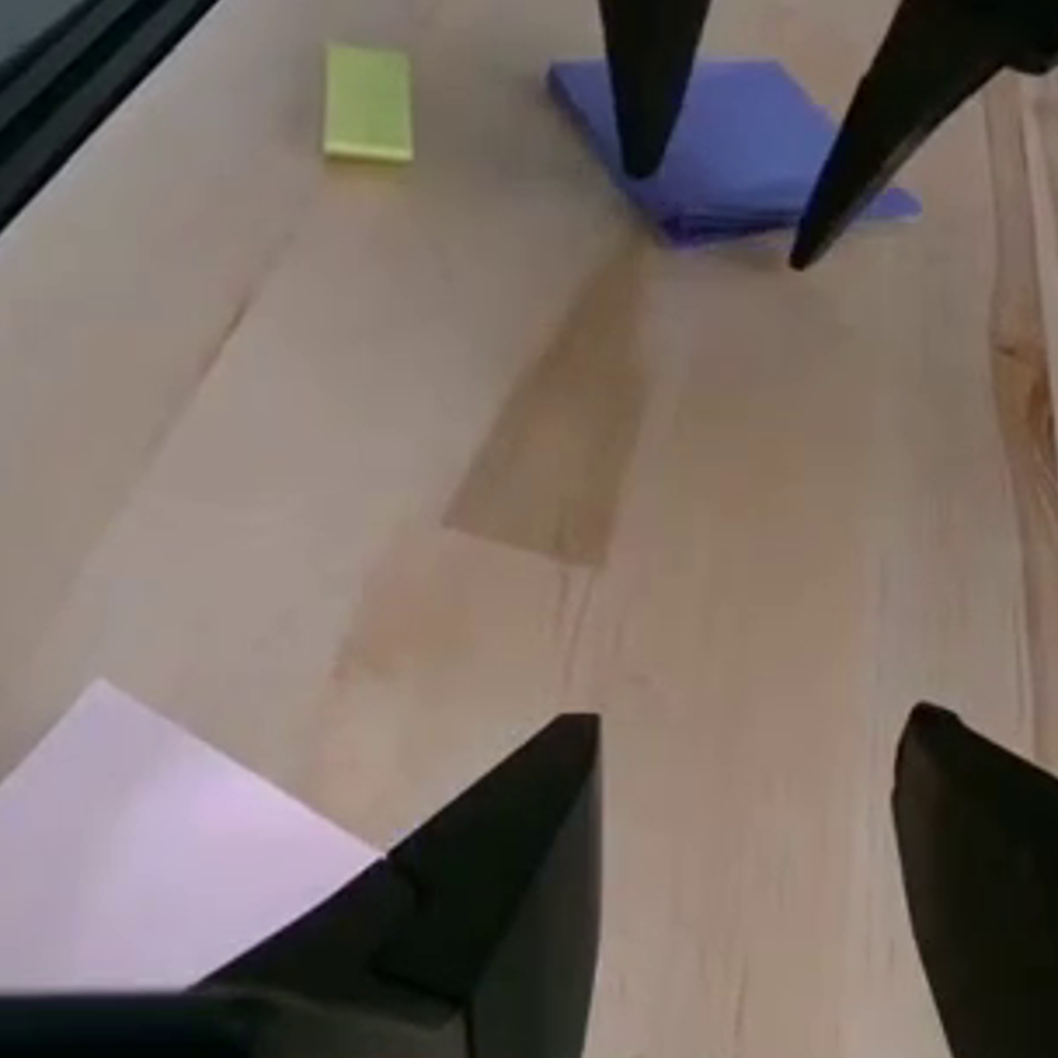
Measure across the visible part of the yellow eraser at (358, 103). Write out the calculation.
Real size ≈ 2.1 cm
Edges: (326, 102), (413, 106)
Size in pixels = √((413 − 326)² + (106 − 102)²) = 87 px
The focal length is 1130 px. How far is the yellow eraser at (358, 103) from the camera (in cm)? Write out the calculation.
Depth = focal length × real size / size in pixels = 1130 × 2.1 / 87 = 27.3 cm
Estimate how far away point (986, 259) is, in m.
0.306
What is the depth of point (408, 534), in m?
0.207
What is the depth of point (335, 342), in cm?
23.3
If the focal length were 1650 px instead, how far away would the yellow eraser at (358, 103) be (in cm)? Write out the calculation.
Depth = focal length × real size / size in pixels = 1650 × 2.1 / 87 = 39.8 cm
